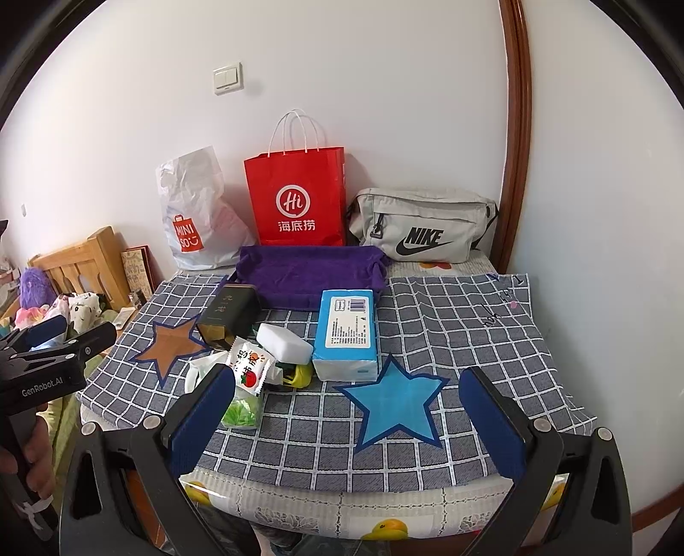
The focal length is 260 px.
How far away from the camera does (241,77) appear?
1.635ft

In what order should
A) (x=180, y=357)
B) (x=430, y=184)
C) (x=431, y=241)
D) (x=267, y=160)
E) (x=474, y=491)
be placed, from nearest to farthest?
(x=474, y=491), (x=180, y=357), (x=267, y=160), (x=431, y=241), (x=430, y=184)

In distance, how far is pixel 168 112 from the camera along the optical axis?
1.761 feet

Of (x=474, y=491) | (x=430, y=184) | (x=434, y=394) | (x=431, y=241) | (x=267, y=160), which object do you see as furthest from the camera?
(x=430, y=184)

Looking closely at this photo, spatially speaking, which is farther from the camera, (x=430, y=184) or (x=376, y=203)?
(x=430, y=184)

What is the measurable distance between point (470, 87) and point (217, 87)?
70.3cm

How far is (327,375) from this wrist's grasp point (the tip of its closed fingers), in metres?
0.26

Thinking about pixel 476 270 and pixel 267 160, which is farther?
pixel 476 270

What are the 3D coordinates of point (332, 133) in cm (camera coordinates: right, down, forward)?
(-3.9, -41.7, 61.0)

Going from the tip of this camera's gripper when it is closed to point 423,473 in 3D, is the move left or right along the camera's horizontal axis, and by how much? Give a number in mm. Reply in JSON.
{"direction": "right", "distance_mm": 92}

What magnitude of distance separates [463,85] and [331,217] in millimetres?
536

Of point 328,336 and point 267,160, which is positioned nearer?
point 328,336

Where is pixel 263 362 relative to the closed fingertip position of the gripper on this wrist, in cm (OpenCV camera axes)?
(-11.1, 5.6, 19.4)

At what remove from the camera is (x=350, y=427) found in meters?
0.32

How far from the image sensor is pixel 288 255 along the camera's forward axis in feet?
2.20

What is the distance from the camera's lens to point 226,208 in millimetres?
599

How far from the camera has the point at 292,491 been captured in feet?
0.80

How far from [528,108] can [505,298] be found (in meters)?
0.54

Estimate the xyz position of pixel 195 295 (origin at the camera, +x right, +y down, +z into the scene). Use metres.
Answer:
(-0.372, 0.011, 0.570)

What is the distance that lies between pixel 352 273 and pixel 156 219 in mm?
752

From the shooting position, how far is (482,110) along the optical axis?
0.54 m

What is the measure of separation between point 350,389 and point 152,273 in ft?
3.24

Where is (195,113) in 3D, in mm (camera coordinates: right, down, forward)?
(-450, -527, 551)

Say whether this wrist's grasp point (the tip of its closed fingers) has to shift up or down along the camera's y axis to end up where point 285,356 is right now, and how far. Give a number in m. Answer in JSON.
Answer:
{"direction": "down", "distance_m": 0.050}

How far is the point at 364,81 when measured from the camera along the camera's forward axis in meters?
0.52

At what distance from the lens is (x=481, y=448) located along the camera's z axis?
27.1cm

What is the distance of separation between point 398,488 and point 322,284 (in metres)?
0.44
